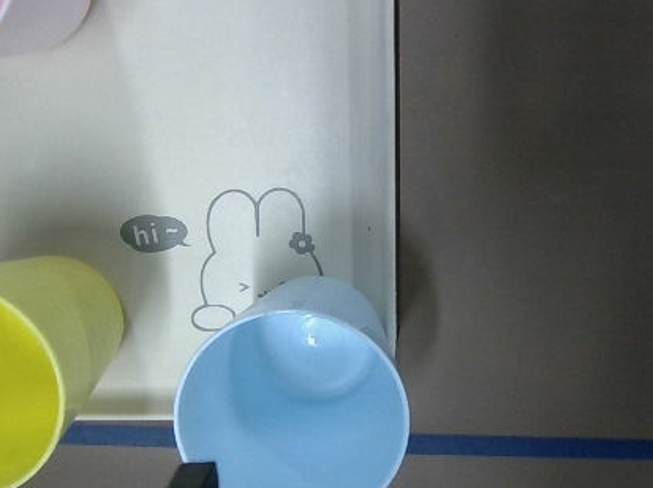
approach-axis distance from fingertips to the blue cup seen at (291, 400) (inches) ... 5.7
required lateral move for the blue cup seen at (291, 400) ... left
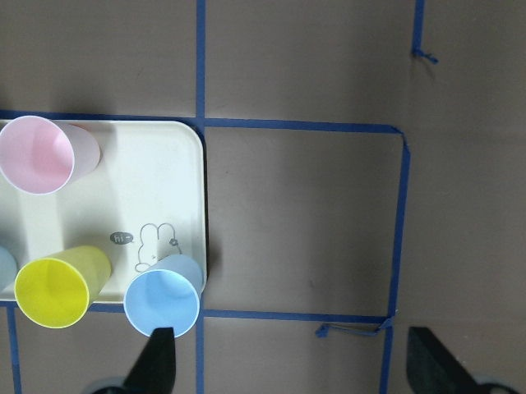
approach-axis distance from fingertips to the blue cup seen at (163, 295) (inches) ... 11.2
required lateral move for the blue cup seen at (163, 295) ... left
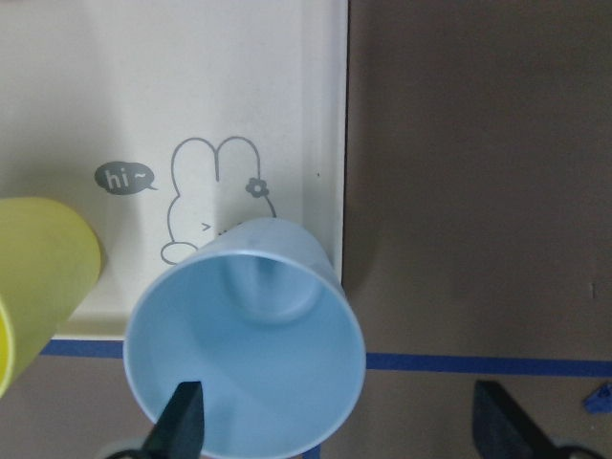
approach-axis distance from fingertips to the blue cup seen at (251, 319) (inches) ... 2.2
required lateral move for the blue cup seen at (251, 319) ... left
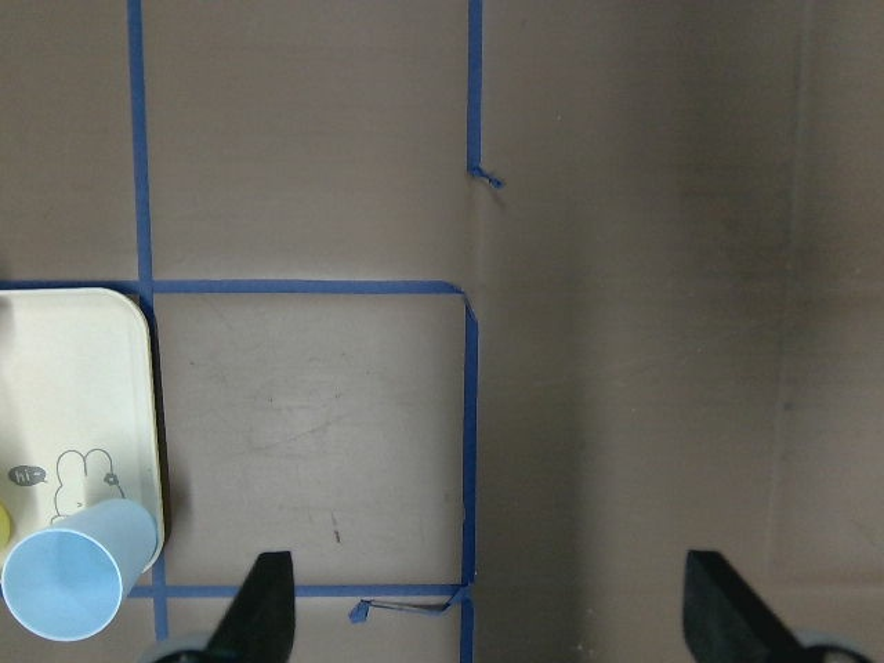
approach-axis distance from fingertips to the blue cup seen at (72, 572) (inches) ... 11.1
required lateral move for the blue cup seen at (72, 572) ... left
